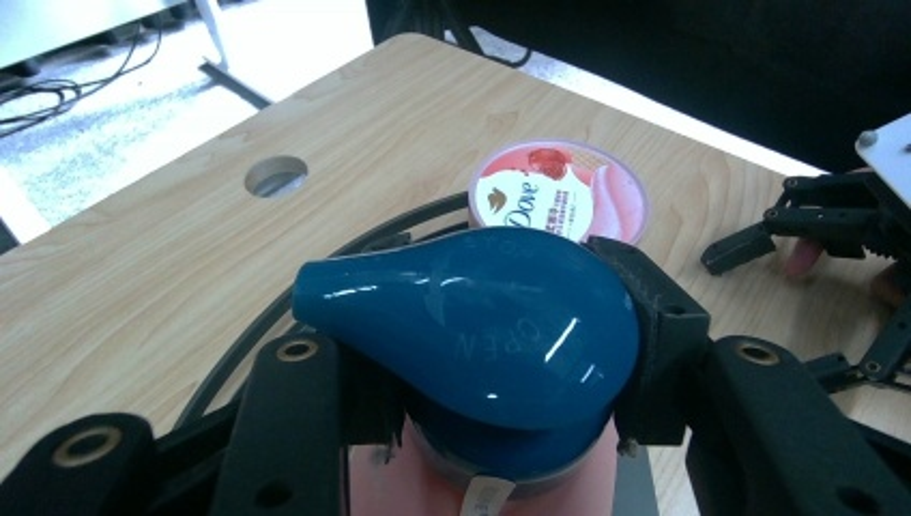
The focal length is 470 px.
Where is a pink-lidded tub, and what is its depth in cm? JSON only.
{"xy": [551, 185], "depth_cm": 25.3}
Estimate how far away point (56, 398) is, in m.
0.256
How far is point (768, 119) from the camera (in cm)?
104.6
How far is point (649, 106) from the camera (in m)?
1.259
